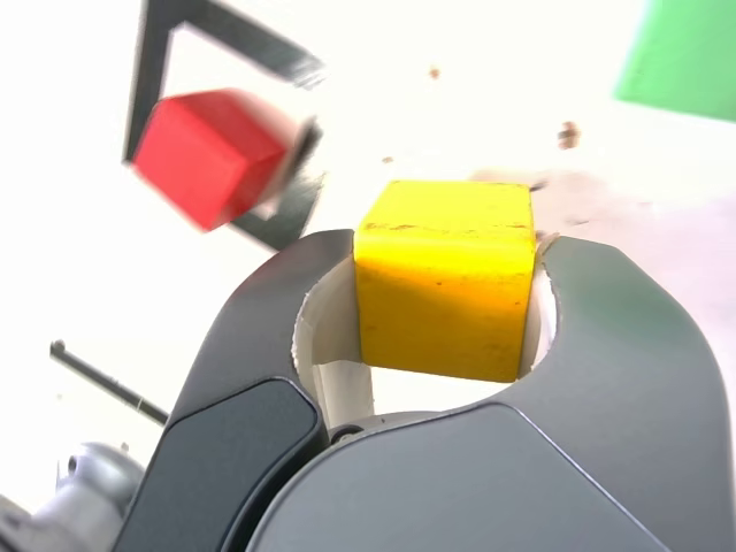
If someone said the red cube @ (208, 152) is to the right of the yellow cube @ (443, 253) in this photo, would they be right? no
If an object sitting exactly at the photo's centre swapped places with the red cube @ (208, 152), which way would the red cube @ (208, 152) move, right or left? right
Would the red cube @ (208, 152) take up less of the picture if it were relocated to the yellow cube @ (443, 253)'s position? no
